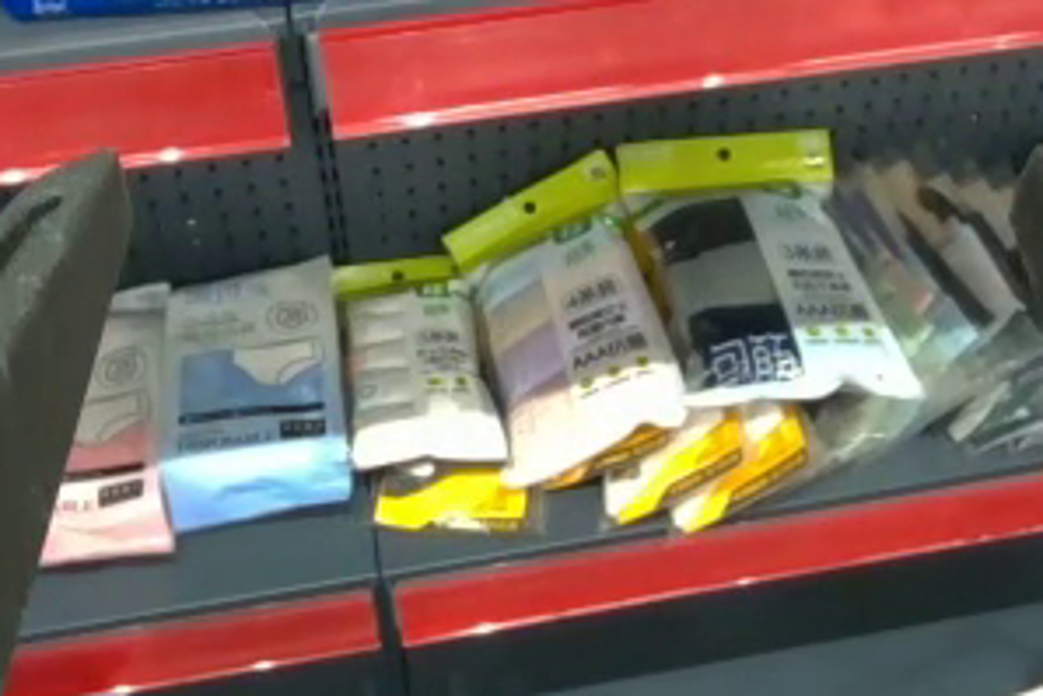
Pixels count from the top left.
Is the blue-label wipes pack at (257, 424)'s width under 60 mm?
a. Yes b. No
b

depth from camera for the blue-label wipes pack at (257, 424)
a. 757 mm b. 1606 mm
a

